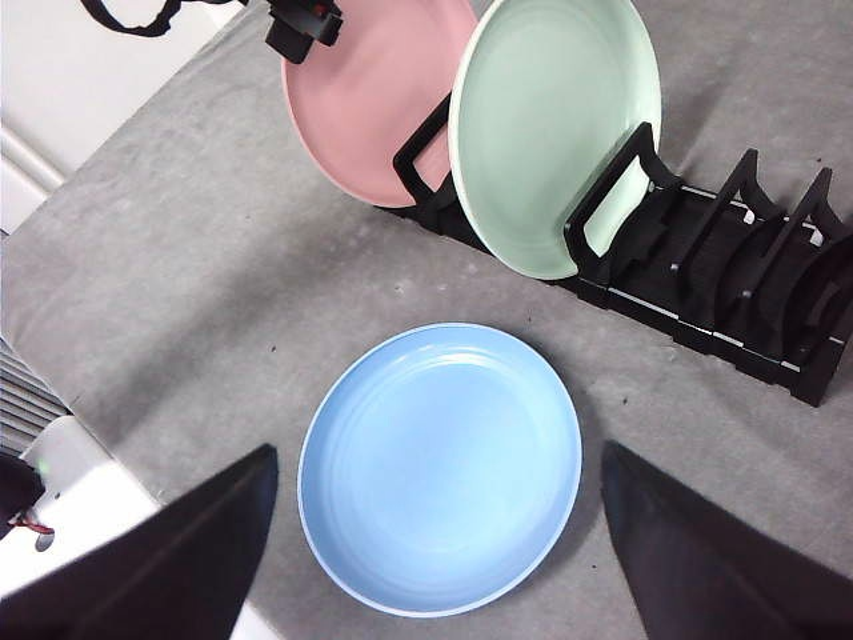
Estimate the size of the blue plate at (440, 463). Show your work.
Physical span ≈ 19.5 cm
Edge pixels: (332, 578), (547, 363)
Apparent span = √((547 - 332)² + (578 - 363)²) = 304 px
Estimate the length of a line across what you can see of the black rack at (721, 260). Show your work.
Physical span ≈ 11.9 cm
Edge pixels: (680, 342), (756, 176)
Apparent span = √((756 - 680)² + (342 - 176)²) = 183 px
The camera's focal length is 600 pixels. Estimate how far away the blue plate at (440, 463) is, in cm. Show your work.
Depth = focal length · physical span / apparent span = 600 · 19.5 / 304 = 38.5 cm
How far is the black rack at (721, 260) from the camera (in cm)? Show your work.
Depth = focal length · physical span / apparent span = 600 · 11.9 / 183 = 39.0 cm
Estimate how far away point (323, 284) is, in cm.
55.3
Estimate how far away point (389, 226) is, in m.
0.564
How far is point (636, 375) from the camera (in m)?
0.413
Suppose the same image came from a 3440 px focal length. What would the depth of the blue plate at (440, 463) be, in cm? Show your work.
Depth = focal length · physical span / apparent span = 3440 · 19.5 / 304 = 220.7 cm
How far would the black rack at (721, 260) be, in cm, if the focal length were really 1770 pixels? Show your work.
Depth = focal length · physical span / apparent span = 1770 · 11.9 / 183 = 115.1 cm
